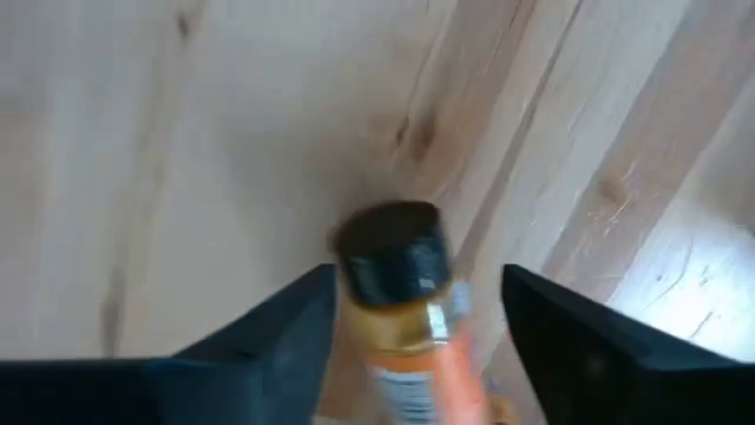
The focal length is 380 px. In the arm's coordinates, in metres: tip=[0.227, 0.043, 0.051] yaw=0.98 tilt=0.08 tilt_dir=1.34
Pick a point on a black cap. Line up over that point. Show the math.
Black cap: at (392, 253)
Going straight down, the gripper lands at: (416, 263)
Error right in the picture ≈ -0.007 m
Error up in the picture ≈ 0.004 m
Picture right, in the arm's axes = (cos(yaw), sin(yaw)) = (cos(0.98), sin(0.98)) = (0.557, 0.830)
Picture up, in the arm's axes = (-sin(yaw), cos(yaw)) = (-0.830, 0.557)
Move = error right × picture right + error up × picture up = -0.007 × (0.557, 0.830) + 0.004 × (-0.830, 0.557) = (-0.007, -0.004) m
Goal = tip + move = (0.227, 0.043) + (-0.007, -0.004) = (0.220, 0.039) m
Length of the move = √((-0.007)² + (-0.004)²) = 0.008 m
Lined up to begin with (within 0.02 m)? 0.008 < 0.02, so yes
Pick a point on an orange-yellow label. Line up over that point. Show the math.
Orange-yellow label: at (428, 381)
Going straight down, the gripper lands at: (416, 263)
Error right in the picture ≈ 0.005 m
Error up in the picture ≈ -0.039 m
Picture right, in the arm's axes = (cos(yaw), sin(yaw)) = (cos(0.98), sin(0.98)) = (0.557, 0.830)
Picture up, in the arm's axes = (-sin(yaw), cos(yaw)) = (-0.830, 0.557)
Move = error right × picture right + error up × picture up = 0.005 × (0.557, 0.830) + (-0.039) × (-0.830, 0.557) = (0.035, -0.018) m
Goal = tip + move = (0.227, 0.043) + (0.035, -0.018) = (0.262, 0.025) m
Length of the move = √(0.035² + (-0.018)²) = 0.039 m
Lined up to begin with (within 0.02 m)? 0.039 ≥ 0.02, so no
